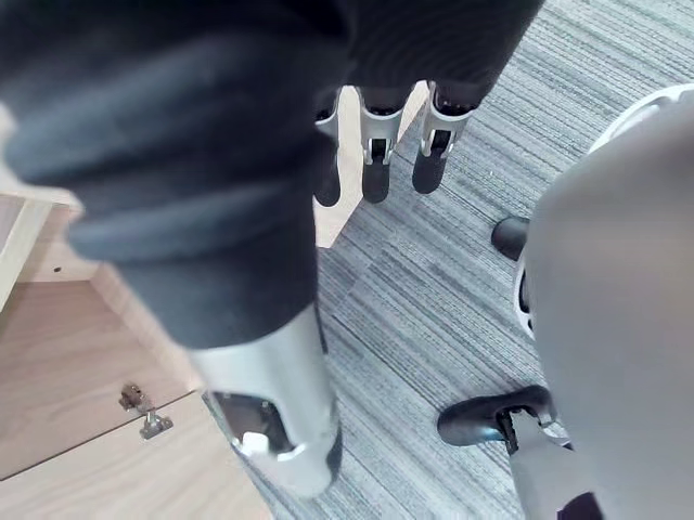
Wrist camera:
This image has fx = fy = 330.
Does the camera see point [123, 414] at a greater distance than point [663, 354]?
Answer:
Yes
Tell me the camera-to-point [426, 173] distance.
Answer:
184 mm from the camera.
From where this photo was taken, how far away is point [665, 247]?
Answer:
Approximately 116 mm.
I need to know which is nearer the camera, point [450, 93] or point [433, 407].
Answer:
Pretty sure it's point [450, 93].
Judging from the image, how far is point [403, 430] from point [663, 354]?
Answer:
Estimated: 567 mm.
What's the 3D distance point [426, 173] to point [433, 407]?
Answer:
Approximately 529 mm.
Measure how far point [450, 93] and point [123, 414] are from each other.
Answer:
About 668 mm.
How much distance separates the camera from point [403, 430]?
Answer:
About 616 mm from the camera.
